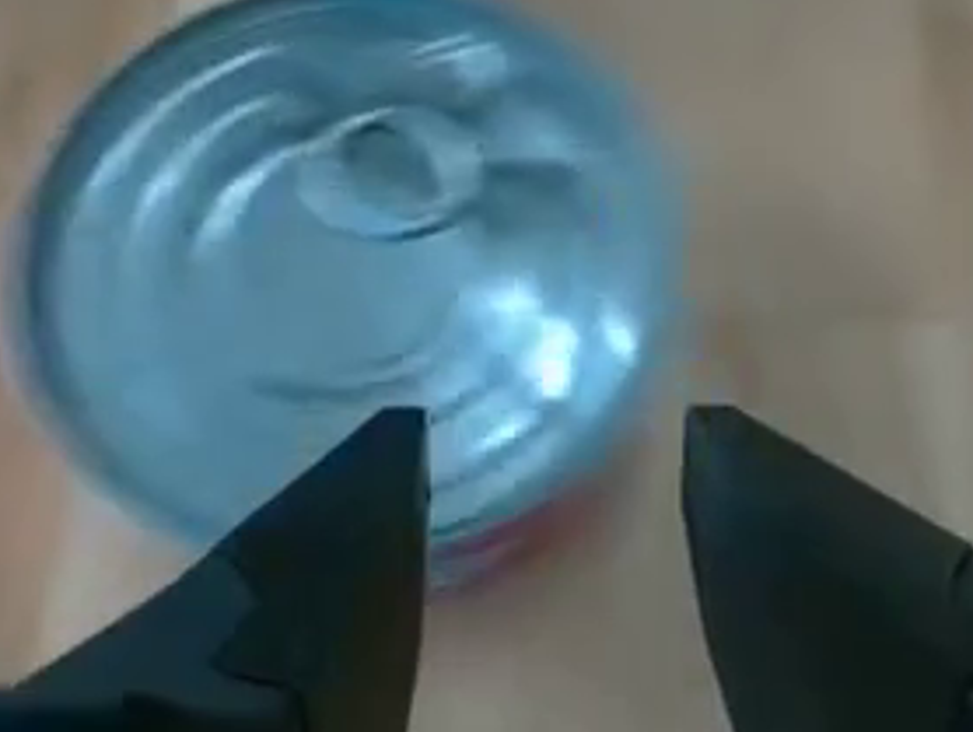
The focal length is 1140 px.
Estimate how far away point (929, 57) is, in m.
0.197
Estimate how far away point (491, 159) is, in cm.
15.0
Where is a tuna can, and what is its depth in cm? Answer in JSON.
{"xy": [344, 225], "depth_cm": 14.6}
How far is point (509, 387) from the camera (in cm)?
13.7
